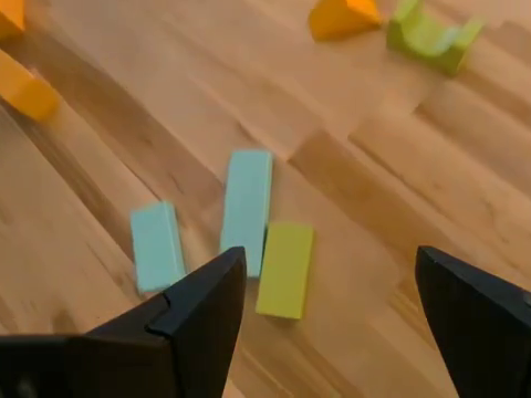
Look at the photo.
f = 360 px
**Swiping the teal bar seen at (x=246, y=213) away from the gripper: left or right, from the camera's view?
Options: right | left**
left

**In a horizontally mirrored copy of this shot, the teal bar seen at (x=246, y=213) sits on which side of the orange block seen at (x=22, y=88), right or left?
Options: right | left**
left

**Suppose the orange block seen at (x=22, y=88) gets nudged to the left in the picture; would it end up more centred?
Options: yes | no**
no

